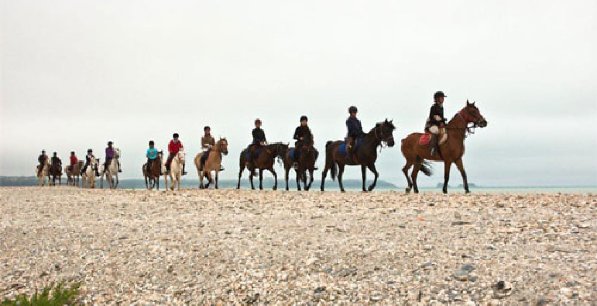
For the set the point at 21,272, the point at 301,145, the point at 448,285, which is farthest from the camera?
the point at 301,145

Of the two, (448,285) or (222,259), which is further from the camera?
(222,259)

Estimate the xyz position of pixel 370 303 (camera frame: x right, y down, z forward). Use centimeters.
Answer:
(99, 206, 657)

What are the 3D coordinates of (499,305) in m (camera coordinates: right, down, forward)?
(2.51, 1.91, 5.99)

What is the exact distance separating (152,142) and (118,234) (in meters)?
16.3

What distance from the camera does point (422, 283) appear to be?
682cm

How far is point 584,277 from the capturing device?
640 centimetres

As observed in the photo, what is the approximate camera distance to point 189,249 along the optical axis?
930cm

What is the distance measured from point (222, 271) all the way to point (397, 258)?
2.92 m

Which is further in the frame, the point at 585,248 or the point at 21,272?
the point at 21,272

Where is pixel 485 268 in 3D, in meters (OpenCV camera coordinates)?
(2.72, 1.68, 6.98)

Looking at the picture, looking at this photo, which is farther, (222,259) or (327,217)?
(327,217)

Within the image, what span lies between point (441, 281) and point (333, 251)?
6.79ft

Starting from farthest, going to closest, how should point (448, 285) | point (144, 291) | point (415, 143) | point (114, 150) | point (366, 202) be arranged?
point (114, 150) → point (415, 143) → point (366, 202) → point (144, 291) → point (448, 285)

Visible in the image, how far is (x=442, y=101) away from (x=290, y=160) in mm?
8282

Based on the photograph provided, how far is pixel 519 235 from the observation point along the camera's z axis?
843cm

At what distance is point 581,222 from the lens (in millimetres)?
9125

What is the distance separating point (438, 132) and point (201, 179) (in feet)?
46.3

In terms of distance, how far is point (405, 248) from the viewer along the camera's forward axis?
8.13 meters

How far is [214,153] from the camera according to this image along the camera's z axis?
2484 centimetres

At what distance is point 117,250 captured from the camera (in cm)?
988

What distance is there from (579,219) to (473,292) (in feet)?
14.7

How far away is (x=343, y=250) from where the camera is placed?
8305 mm
